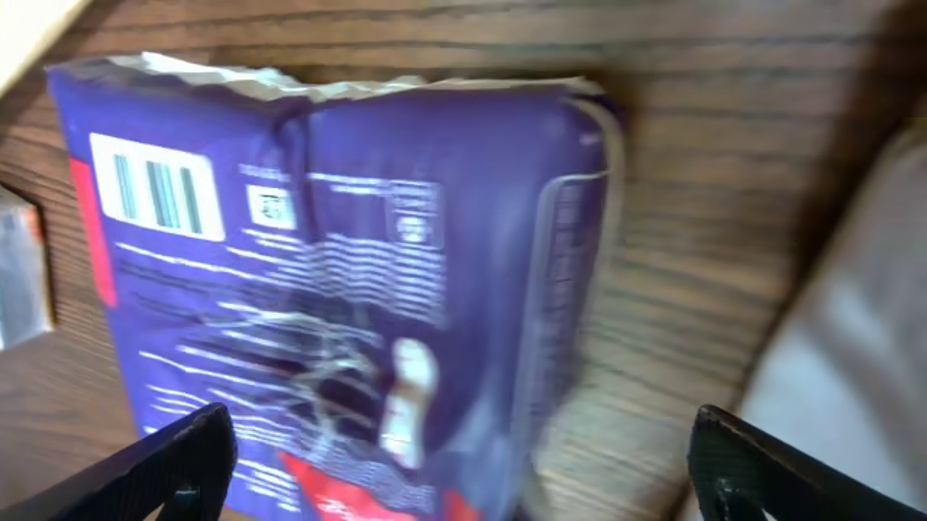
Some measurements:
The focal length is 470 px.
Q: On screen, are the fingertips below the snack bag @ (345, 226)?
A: yes
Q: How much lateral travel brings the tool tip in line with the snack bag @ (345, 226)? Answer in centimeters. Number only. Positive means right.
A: -2.1
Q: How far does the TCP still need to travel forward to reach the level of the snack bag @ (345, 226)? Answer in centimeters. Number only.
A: 1.1
